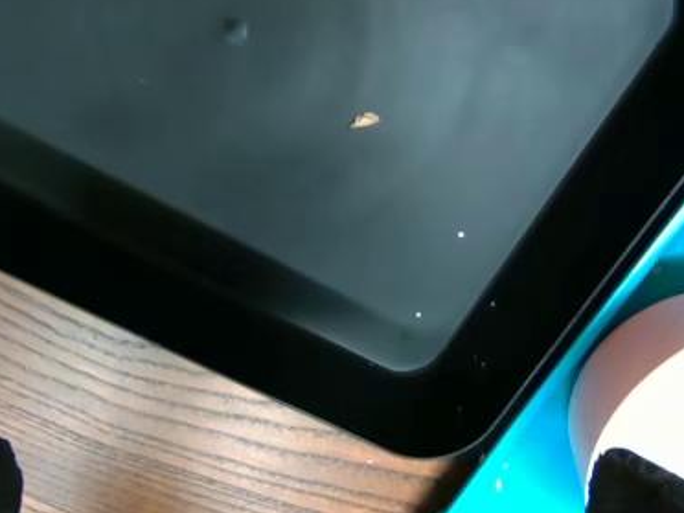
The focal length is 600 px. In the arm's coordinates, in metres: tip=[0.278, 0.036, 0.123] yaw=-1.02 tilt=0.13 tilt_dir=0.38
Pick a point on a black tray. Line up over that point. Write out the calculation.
Black tray: pixel (225, 232)
Where the gripper would land: (296, 241)
Gap right in the picture ≈ -0.025 m
Gap up in the picture ≈ 0.004 m
Picture right, in the arm's axes = (cos(yaw), sin(yaw)) = (cos(-1.02), sin(-1.02)) = (0.523, -0.852)
Picture up, in the arm's axes = (-sin(yaw), cos(yaw)) = (0.852, 0.523)
Move = gap right * picture right + gap up * picture up = -0.025 * (0.523, -0.852) + 0.004 * (0.852, 0.523) = (-0.010, 0.023) m
Target = tip + move = (0.278, 0.036) + (-0.010, 0.023) = (0.268, 0.059) m
Length of the move = sqrt((-0.010)^2 + 0.023^2) = 0.025 m
Lined up to begin with (within 0.02 m)? 0.025 >= 0.02, so no
